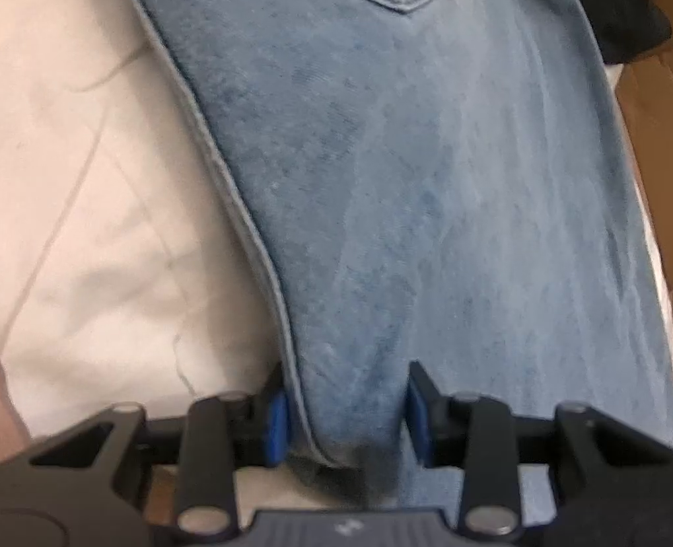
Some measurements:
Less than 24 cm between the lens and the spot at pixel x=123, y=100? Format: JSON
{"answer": true}
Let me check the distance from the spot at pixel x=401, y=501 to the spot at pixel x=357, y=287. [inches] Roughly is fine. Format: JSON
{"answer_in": 3}
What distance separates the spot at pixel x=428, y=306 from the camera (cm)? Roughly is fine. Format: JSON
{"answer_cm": 17}
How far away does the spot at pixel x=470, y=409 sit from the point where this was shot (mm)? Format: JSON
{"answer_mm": 98}
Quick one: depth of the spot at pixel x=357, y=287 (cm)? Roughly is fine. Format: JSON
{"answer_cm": 14}
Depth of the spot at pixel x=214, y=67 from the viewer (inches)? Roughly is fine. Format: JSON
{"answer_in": 4}
